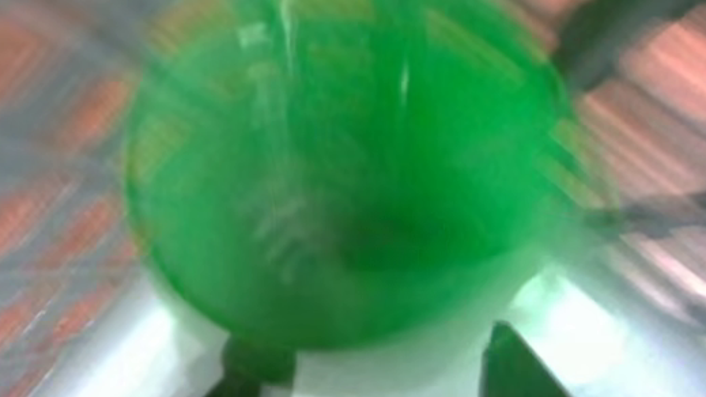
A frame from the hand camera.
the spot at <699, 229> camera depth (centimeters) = 16
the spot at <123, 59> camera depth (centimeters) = 21
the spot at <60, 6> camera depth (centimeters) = 22
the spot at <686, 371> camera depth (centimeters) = 16
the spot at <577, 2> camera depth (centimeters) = 18
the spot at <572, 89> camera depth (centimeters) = 17
